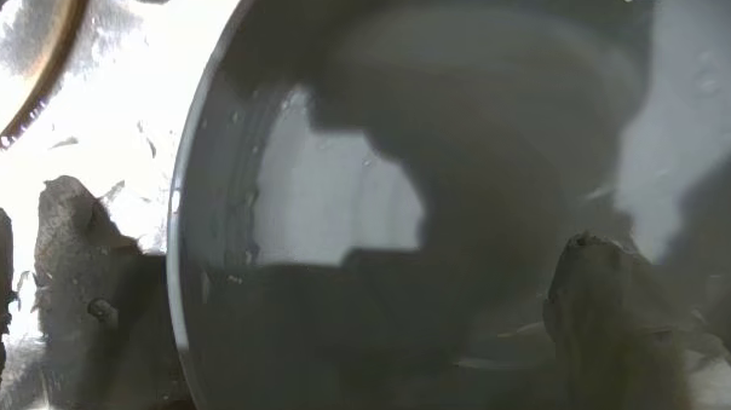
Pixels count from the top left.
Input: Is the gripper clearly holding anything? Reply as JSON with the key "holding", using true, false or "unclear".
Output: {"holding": "unclear"}
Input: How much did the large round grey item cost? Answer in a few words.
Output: Can't tell from the photo.
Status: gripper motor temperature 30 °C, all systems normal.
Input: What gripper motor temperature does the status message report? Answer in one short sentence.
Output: The reported gripper motor temperature is 30 °C.
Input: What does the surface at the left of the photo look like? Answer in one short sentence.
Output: It is a bright, shiny, silvery surface with glare and dark shadows on it.
Input: If you measured straight from pixel column 506, row 259 to the blue-grey bowl at column 460, row 162 with a ruler, what would you get in metres? Just the number.
Output: 0.023
